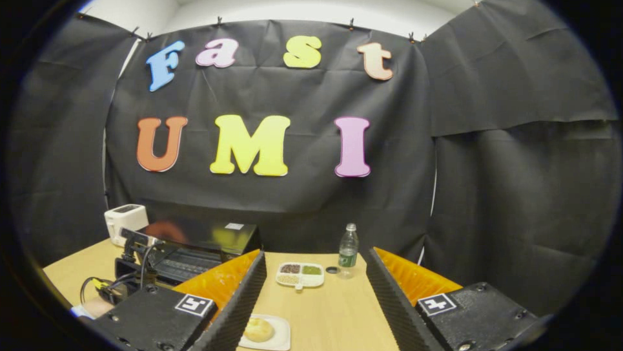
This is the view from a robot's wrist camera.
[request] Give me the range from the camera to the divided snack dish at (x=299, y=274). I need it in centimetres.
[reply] 67.0 cm or so.
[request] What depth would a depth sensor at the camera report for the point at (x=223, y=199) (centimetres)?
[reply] That's 86.8 cm.
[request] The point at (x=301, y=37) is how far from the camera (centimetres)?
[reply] It's about 91.3 cm away.
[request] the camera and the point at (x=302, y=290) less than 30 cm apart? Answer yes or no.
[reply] no
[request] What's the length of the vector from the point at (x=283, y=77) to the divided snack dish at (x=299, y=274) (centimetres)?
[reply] ~98.9 cm
